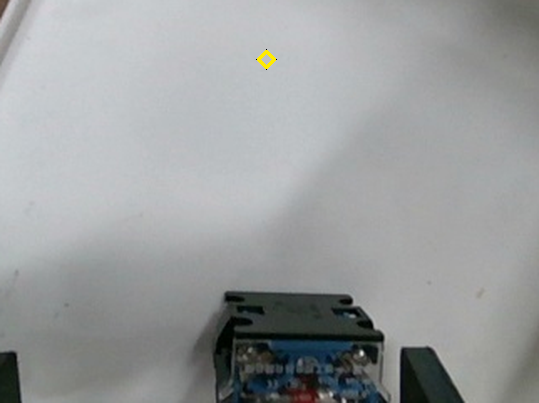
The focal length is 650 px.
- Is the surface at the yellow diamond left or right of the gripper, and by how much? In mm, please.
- 14 mm to the right
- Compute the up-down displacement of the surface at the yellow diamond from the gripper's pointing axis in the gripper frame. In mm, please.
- 77 mm up
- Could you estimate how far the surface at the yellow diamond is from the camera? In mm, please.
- Around 155 mm
